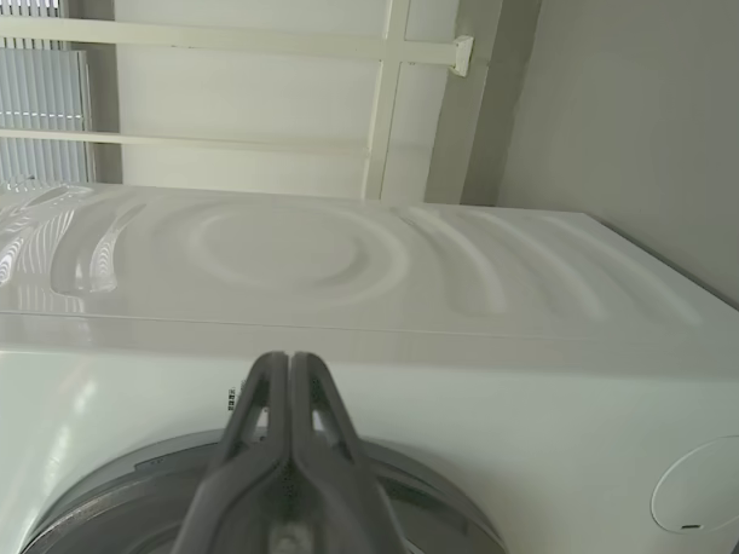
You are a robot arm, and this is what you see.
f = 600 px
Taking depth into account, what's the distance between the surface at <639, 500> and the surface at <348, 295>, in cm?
28.8 centimetres.

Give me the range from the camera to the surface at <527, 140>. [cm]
98.4 centimetres.

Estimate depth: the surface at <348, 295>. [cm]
48.3 centimetres.

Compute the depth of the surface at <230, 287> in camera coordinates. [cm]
45.7 centimetres.

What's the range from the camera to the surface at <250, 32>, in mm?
1007 millimetres.

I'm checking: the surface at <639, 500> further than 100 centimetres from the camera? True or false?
False.

